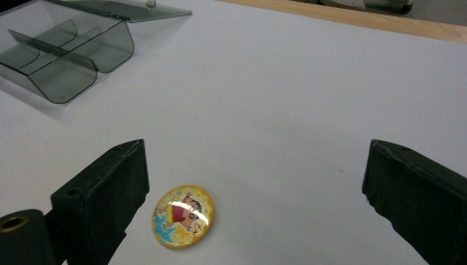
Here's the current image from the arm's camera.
the round badge seen at <184, 211>, width
Report lengths in metres. -> Close to 0.044 m.
